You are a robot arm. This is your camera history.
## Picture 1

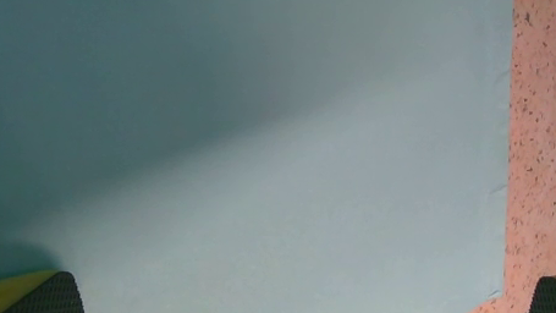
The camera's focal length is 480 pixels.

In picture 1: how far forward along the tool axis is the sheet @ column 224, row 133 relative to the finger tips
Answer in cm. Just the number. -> 3.1
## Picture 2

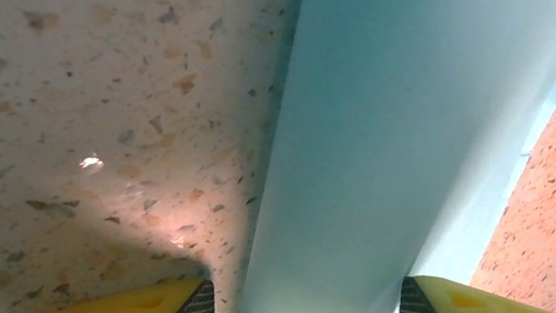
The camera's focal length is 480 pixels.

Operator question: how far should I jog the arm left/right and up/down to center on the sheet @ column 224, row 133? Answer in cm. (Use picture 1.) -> left: 1.9, up: 1.9
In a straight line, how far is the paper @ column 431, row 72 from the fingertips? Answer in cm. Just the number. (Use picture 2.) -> 5.0
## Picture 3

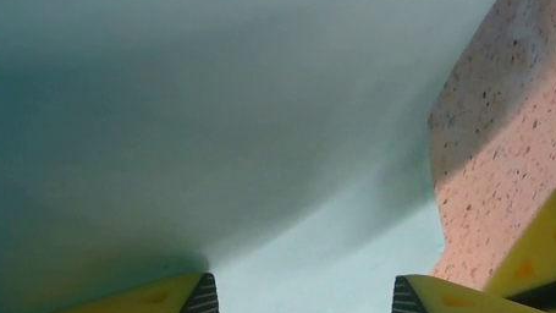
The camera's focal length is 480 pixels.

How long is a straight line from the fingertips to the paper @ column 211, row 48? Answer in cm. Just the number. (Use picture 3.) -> 5.1
